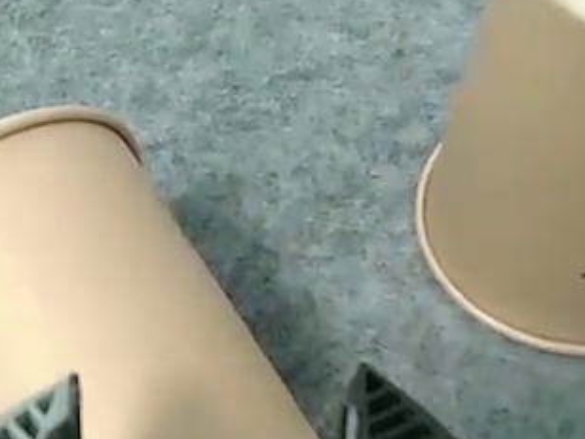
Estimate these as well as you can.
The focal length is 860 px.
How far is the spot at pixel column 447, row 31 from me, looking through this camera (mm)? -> I'd estimate 262 mm.
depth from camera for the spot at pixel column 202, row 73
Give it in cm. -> Estimated at 26.4 cm.
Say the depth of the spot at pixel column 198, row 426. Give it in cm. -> The camera is 15.0 cm from the spot at pixel column 198, row 426.
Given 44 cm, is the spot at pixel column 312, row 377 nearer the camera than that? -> yep
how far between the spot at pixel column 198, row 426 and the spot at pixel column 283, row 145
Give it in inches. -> Close to 4.5 in.
